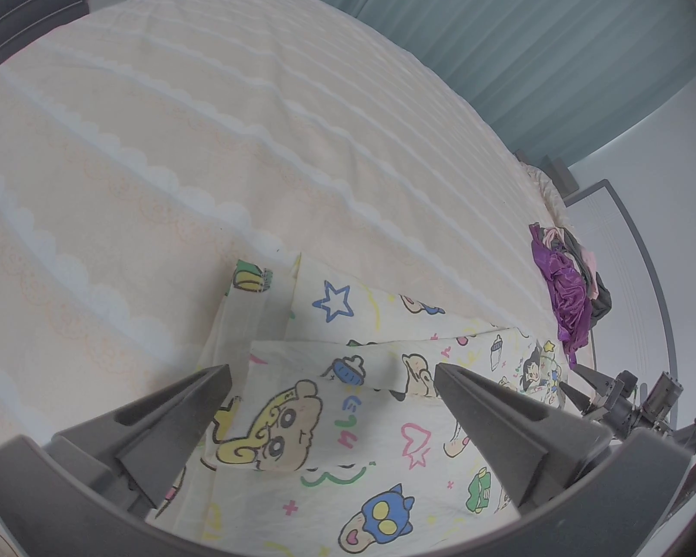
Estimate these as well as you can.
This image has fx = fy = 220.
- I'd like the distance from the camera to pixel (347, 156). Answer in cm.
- Approximately 20.2 cm.
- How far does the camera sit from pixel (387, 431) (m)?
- Approximately 0.123 m.
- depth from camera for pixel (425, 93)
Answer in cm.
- Approximately 46.8 cm.
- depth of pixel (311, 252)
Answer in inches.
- Approximately 5.8 in.
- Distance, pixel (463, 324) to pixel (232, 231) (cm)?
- Approximately 21.7 cm.
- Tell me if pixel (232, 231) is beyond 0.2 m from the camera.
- No.
